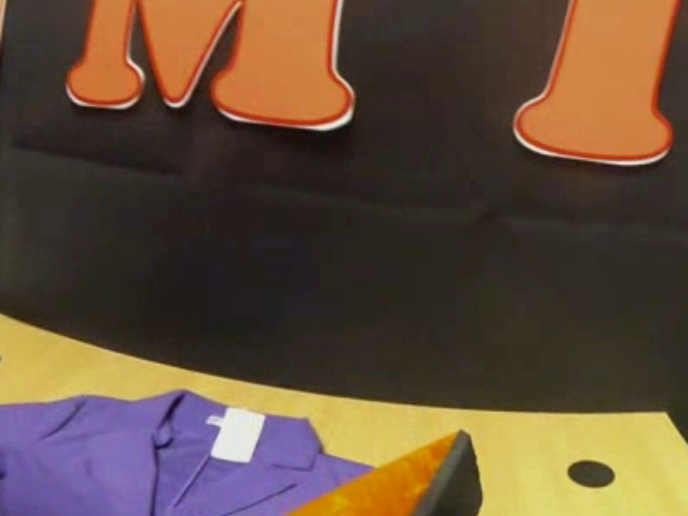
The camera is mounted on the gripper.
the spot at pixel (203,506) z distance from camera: 49.4 cm
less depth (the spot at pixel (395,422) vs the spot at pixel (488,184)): the spot at pixel (488,184)
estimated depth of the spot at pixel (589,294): 56.6 cm
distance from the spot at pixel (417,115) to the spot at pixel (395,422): 41.5 cm
